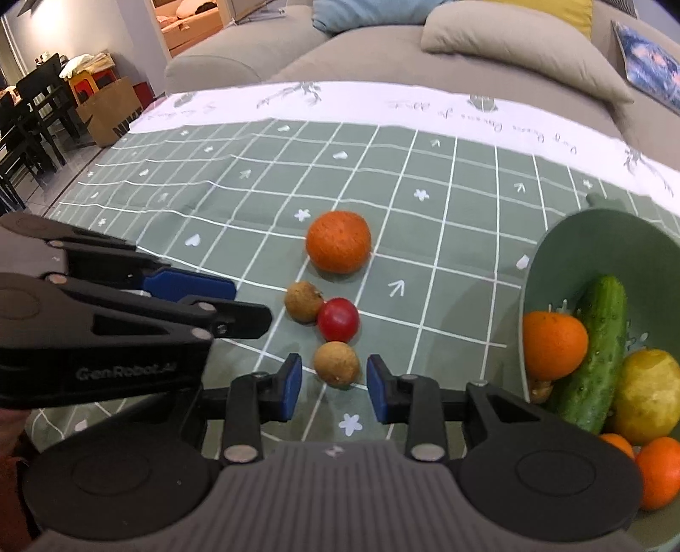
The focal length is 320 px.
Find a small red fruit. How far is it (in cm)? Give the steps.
Position in the image: (338, 317)
Edges: (317, 320), (359, 320)
Apparent span = 359 - 317 = 42 px
Physical span ~ 2.6 cm
Depth = focal length * physical span / apparent span = 320 * 2.6 / 42 = 19.8 cm
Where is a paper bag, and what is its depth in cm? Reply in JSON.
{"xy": [109, 112], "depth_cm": 127.5}
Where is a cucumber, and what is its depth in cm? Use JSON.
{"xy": [582, 397], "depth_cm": 12.0}
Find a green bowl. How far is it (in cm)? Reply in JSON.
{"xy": [598, 240], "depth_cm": 15.3}
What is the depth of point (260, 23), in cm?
64.6
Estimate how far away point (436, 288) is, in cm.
22.2
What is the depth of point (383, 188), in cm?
28.4
